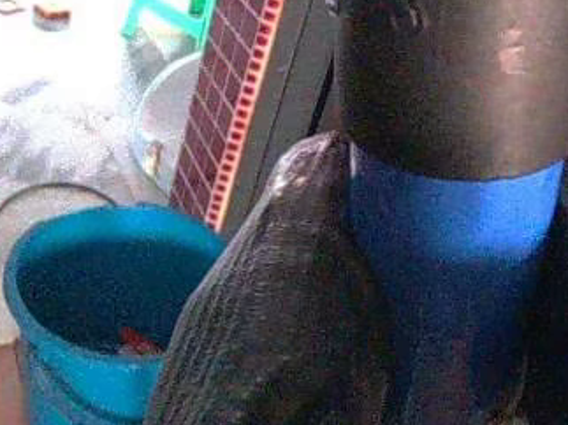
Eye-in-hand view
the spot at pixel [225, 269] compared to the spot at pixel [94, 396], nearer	The spot at pixel [225, 269]
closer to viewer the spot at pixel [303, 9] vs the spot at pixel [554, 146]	The spot at pixel [554, 146]
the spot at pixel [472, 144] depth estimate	59 mm
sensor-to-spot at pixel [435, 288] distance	69 mm
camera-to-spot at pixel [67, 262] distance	923 mm
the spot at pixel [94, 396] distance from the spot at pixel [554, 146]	825 mm
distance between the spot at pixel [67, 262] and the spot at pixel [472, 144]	909 mm
